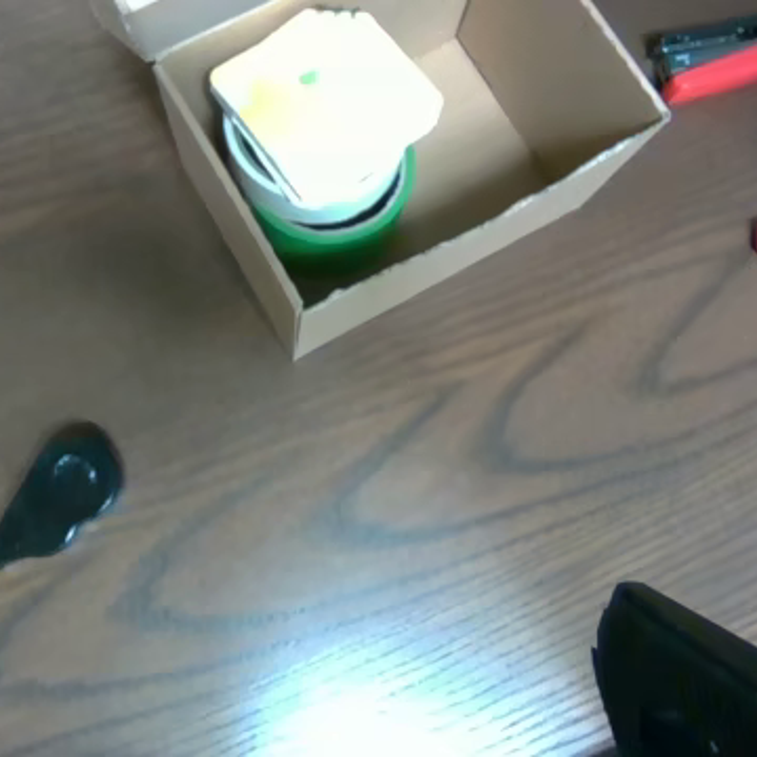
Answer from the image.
The approach-axis offset between the TCP and the box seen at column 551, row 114 is 0.324 metres.
Measured in the wrist cam image, the box's vertical distance from the end effector's aim line is 0.039 metres up.
To point right at the tape roll seen at column 261, row 190, I need to shift 0.007 metres to the left and 0.013 metres up.
